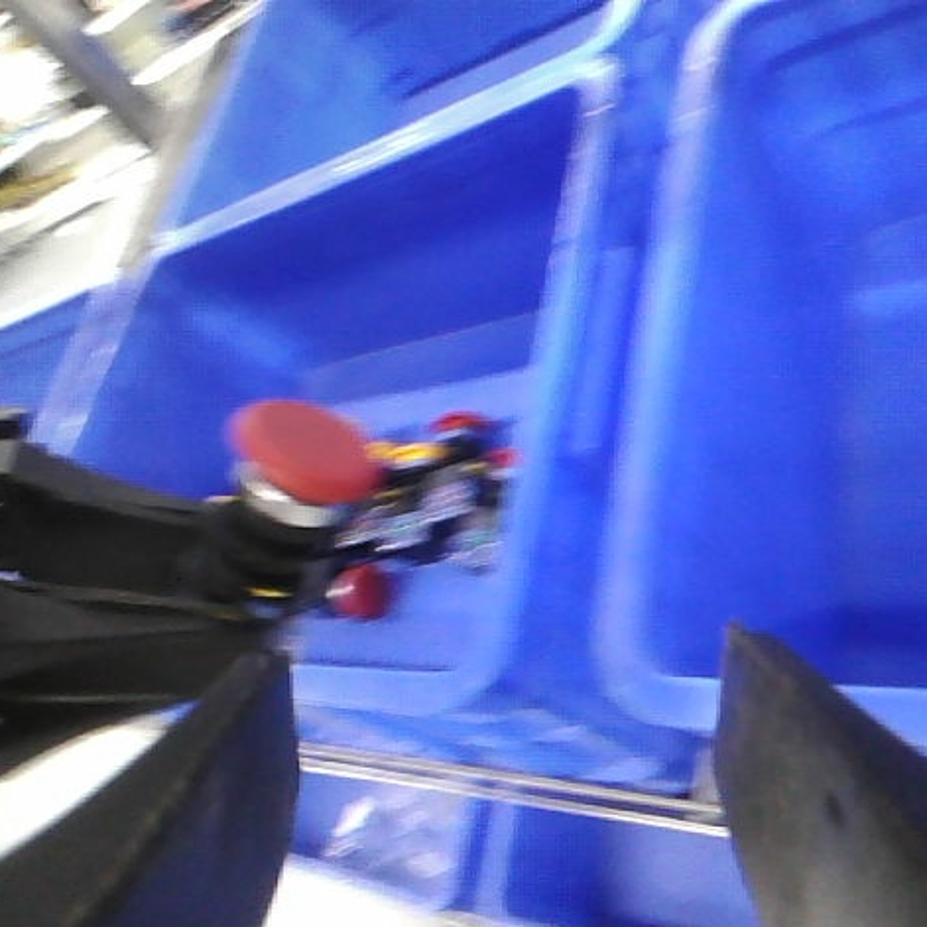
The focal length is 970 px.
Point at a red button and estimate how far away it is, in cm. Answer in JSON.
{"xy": [302, 447], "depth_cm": 23.8}
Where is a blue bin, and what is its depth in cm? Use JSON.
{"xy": [870, 473], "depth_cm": 45.8}
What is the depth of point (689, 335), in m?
0.362
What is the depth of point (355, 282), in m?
0.689
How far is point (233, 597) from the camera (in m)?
0.249
